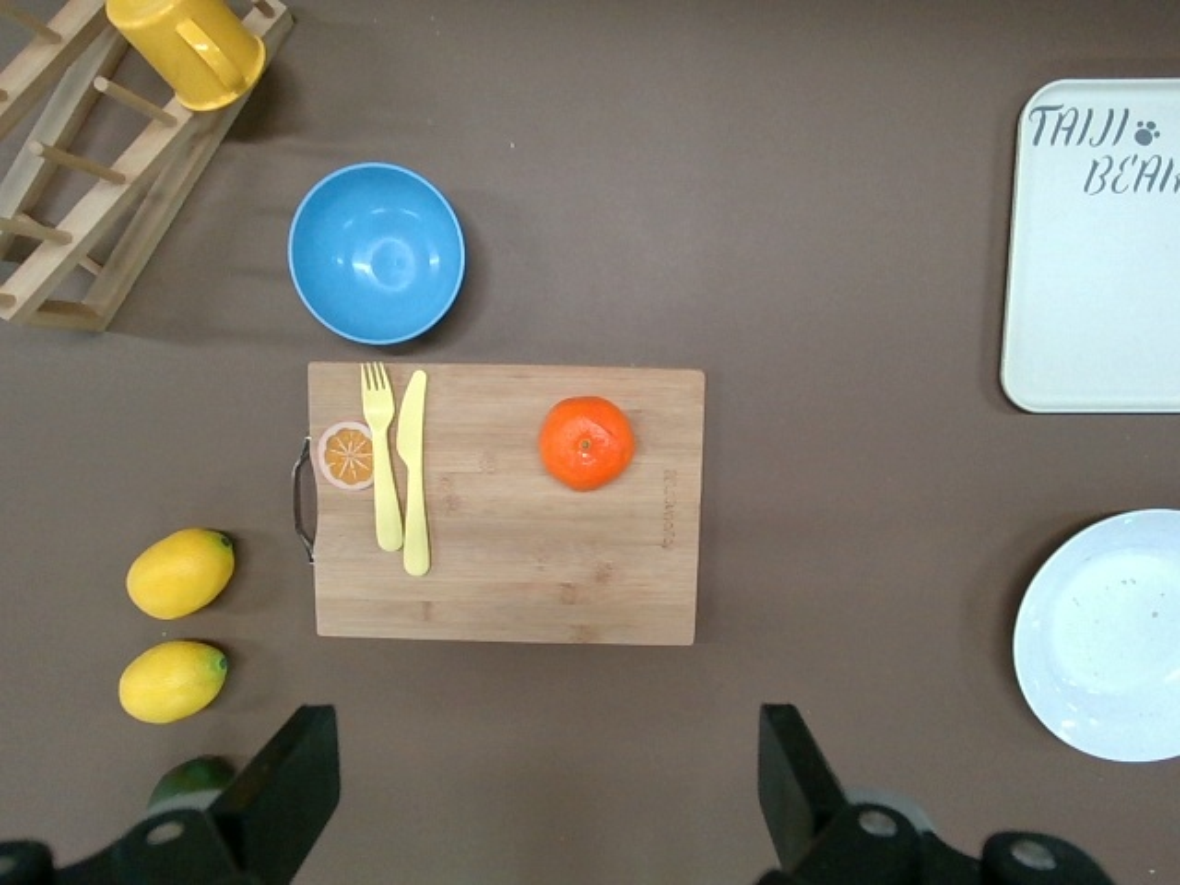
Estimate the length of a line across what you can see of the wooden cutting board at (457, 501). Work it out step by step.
Actual size: about 32.2 cm
Edges: (318, 498), (698, 508)
Size in the image = sqrt((698 - 318)^2 + (508 - 498)^2) = 380 px
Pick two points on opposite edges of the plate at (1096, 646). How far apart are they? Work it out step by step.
Actual size: about 20.9 cm
Edges: (1097, 524), (1097, 755)
Size in the image = 755 - 524 = 231 px
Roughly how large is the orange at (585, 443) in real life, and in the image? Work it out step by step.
Actual size: about 7.3 cm
Edges: (539, 443), (633, 443)
Size in the image = 633 - 539 = 94 px
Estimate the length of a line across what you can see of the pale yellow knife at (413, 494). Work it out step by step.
Actual size: about 17.1 cm
Edges: (411, 375), (415, 576)
Size in the image = sqrt((415 - 411)^2 + (576 - 375)^2) = 201 px
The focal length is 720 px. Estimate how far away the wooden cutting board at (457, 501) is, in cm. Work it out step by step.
Depth = focal length * actual size / size in the image = 720 * 32.2 / 380 = 61.0 cm
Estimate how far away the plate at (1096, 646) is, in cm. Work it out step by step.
Depth = focal length * actual size / size in the image = 720 * 20.9 / 231 = 65.1 cm
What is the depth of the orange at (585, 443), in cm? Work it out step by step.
Depth = focal length * actual size / size in the image = 720 * 7.3 / 94 = 55.9 cm
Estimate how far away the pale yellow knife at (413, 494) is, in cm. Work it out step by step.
Depth = focal length * actual size / size in the image = 720 * 17.1 / 201 = 61.3 cm
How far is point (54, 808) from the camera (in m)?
0.655
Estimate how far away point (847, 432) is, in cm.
61.3
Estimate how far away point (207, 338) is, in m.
0.603
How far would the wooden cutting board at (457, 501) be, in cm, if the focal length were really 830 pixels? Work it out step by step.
Depth = focal length * actual size / size in the image = 830 * 32.2 / 380 = 70.3 cm
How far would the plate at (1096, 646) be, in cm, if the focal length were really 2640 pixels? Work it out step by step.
Depth = focal length * actual size / size in the image = 2640 * 20.9 / 231 = 238.9 cm
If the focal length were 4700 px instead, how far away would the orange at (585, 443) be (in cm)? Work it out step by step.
Depth = focal length * actual size / size in the image = 4700 * 7.3 / 94 = 365.0 cm
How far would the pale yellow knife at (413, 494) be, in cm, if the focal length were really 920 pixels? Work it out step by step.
Depth = focal length * actual size / size in the image = 920 * 17.1 / 201 = 78.3 cm
